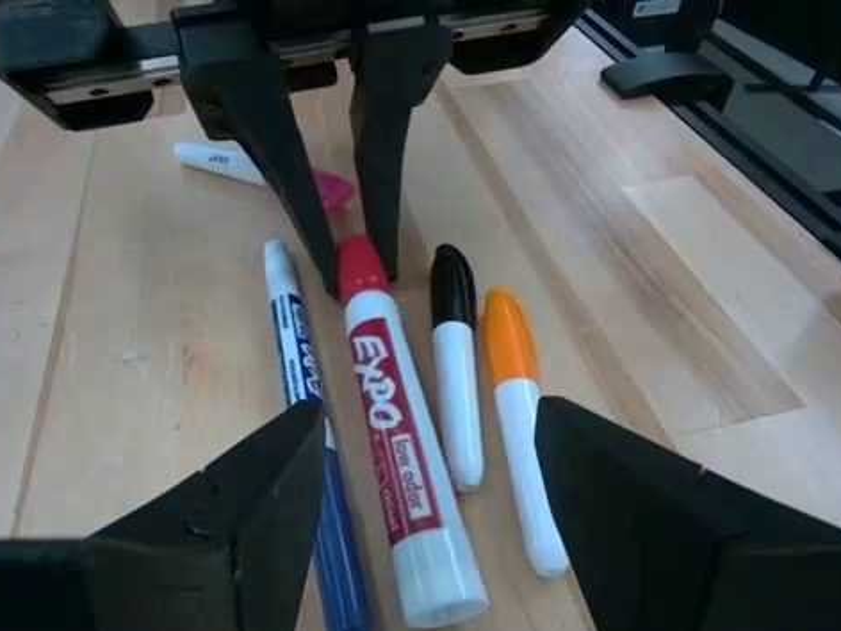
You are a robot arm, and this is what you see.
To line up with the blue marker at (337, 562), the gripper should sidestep left.
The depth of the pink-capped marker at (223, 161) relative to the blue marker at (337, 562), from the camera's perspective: farther.
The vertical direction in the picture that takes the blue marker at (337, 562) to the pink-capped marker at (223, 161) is up.
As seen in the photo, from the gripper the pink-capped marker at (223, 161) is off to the left.
